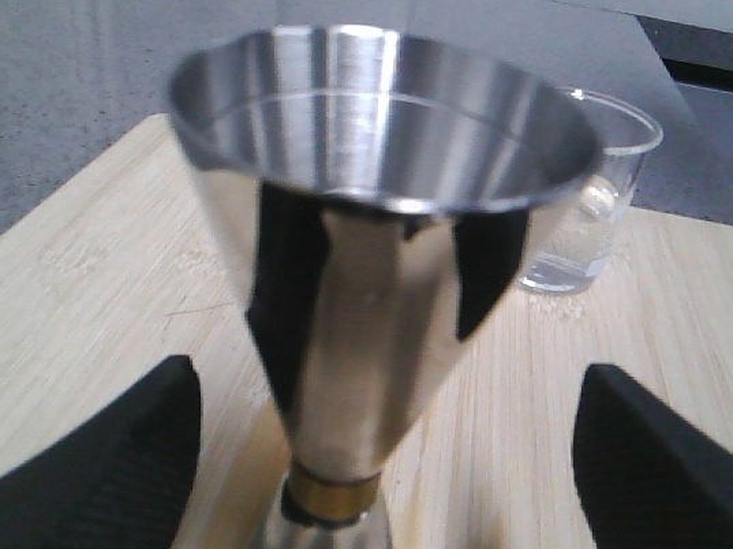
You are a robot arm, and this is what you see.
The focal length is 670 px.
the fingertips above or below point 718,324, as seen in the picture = below
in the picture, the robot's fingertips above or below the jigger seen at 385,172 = below
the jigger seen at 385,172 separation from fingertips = 0.047 metres
